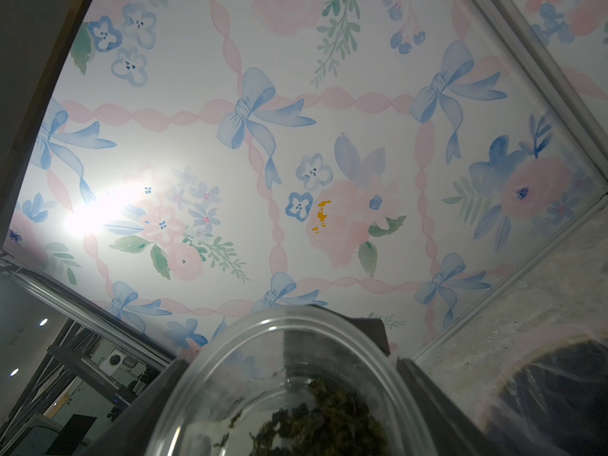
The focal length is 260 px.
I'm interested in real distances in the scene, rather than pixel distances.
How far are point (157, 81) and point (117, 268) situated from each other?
39.7 centimetres

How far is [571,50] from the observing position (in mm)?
438

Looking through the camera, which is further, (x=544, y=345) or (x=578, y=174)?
(x=578, y=174)

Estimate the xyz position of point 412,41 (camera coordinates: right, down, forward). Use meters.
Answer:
(0.200, -0.323, 0.478)

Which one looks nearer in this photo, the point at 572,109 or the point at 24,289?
the point at 572,109

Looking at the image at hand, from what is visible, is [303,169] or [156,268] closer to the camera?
[303,169]

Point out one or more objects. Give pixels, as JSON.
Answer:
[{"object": "tea leaves", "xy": [325, 418]}]

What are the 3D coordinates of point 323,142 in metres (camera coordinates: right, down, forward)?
(0.038, -0.161, 0.515)

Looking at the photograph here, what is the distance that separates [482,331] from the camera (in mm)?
558

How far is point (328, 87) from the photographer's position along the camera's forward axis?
19.20 inches

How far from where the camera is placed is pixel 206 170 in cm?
51.0

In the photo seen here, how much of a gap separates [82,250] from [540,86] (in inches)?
39.37

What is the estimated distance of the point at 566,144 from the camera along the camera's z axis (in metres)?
0.546

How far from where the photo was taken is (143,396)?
2.88 inches

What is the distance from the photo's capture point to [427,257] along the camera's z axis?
61.3 cm

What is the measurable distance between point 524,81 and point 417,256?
381 millimetres

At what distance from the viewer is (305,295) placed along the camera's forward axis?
62.6 cm

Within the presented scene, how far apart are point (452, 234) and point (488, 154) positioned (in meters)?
0.174
